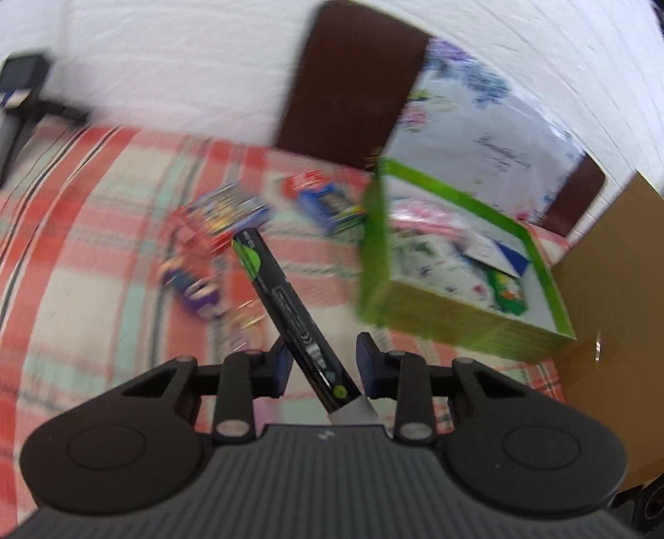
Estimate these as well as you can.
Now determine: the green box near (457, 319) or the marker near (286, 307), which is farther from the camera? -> green box
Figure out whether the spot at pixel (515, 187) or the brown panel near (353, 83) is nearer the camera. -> brown panel near (353, 83)
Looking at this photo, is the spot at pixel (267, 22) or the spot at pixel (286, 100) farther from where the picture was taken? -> spot at pixel (286, 100)
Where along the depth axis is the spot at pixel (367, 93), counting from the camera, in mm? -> 394
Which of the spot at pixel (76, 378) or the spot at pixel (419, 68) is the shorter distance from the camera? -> spot at pixel (76, 378)
